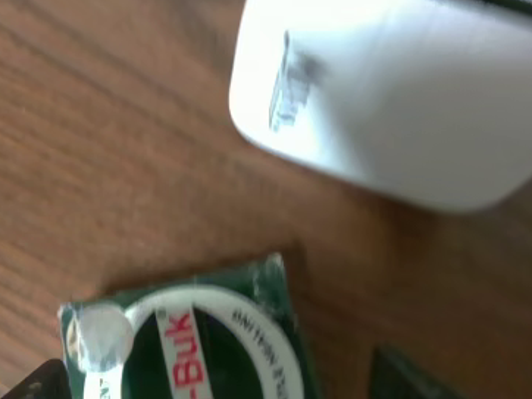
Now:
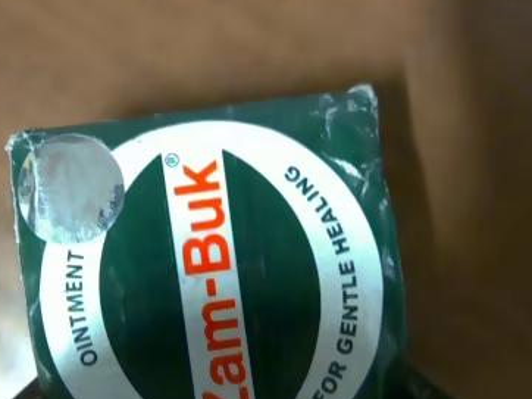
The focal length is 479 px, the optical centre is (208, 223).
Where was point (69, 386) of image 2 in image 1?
moved
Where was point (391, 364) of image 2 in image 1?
on the gripper
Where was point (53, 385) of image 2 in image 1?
on the gripper
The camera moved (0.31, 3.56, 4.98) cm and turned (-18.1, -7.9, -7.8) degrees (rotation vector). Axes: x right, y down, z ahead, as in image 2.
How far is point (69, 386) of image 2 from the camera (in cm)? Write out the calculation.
Match in image 1: it moved, so can't triangulate
Depth ≈ 7.5 cm
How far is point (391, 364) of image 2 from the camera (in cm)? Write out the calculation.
Match in image 1: it moves with the camera, so can't triangulate
Depth ≈ 7.7 cm
